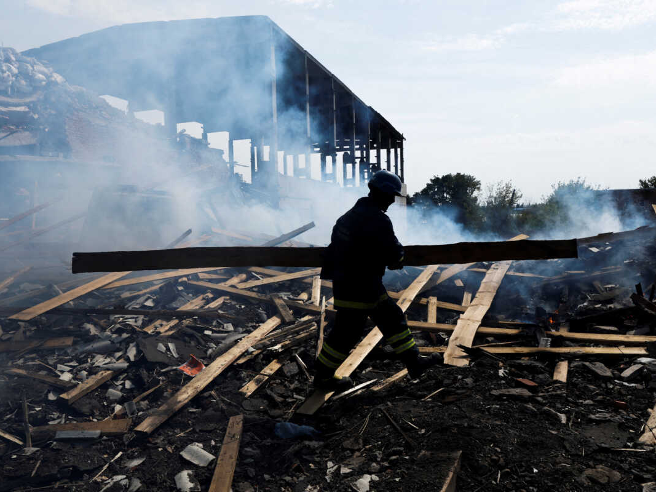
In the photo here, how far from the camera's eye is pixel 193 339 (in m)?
5.06

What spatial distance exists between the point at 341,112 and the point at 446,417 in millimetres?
15878

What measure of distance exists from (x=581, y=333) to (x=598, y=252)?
138 inches

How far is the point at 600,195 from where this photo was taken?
1254 centimetres

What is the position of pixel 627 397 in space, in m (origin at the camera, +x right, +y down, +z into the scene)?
(2.34, 1.18, 3.36)

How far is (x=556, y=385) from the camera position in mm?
3613

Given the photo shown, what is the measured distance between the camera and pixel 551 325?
5416 mm

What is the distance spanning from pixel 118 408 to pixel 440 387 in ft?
9.03

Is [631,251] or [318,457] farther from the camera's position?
[631,251]

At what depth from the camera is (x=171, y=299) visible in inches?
252

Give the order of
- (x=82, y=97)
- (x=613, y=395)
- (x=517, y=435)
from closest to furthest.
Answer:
1. (x=517, y=435)
2. (x=613, y=395)
3. (x=82, y=97)

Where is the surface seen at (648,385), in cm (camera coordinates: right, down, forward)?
(265, 115, 354)

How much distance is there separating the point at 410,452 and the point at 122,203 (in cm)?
932

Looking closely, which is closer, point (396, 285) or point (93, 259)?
point (93, 259)

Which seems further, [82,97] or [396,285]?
[82,97]

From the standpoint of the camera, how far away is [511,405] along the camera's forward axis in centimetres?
321

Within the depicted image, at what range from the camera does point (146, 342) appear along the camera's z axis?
15.2 ft

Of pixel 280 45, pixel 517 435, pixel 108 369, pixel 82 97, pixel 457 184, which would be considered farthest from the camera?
pixel 457 184

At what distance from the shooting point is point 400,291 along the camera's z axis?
6.88 metres

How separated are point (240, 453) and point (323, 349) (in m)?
1.02

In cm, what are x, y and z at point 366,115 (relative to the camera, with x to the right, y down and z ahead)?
(162, -545, 1793)

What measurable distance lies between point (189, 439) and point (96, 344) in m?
2.24

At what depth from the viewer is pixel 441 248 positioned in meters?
3.17
